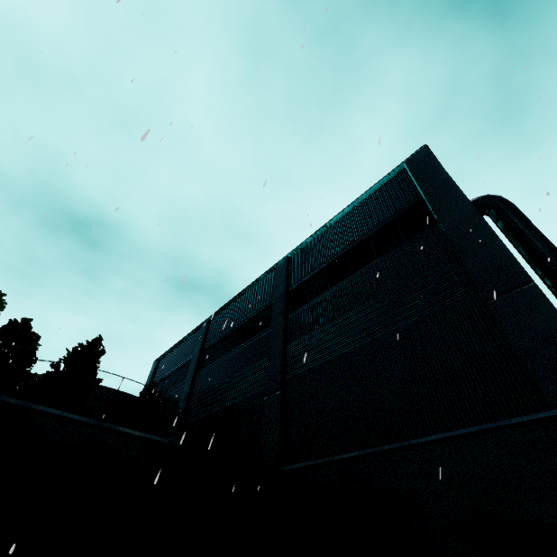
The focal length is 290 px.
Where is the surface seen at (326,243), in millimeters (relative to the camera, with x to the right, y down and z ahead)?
(2290, -1644, 13672)

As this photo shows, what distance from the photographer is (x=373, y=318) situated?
9.18m

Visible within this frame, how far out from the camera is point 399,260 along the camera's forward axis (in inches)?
377

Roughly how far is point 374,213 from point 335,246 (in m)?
2.15

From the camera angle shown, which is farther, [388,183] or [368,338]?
[388,183]

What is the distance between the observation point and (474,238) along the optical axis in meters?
7.66

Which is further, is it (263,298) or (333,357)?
(263,298)

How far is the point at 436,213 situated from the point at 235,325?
38.4 feet

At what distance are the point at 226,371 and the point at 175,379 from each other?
23.9 feet

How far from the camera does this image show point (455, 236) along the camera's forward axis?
8.14 m

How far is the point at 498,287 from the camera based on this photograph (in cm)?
655

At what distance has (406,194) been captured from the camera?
1104cm

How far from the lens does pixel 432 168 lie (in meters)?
10.4

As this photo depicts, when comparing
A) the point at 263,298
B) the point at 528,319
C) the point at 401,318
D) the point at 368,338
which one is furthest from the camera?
the point at 263,298

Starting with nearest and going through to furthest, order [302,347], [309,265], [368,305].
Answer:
1. [368,305]
2. [302,347]
3. [309,265]

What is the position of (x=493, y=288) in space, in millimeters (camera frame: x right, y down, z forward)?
(4979, 241, 6632)

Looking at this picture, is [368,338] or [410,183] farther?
[410,183]

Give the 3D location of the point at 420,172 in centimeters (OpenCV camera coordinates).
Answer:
(531, -396, 1074)

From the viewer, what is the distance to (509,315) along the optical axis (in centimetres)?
610

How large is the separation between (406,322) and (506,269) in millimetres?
2700

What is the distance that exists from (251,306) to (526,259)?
1244cm

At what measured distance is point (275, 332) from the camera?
12.8 meters

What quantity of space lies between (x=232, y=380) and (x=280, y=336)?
3.68 m
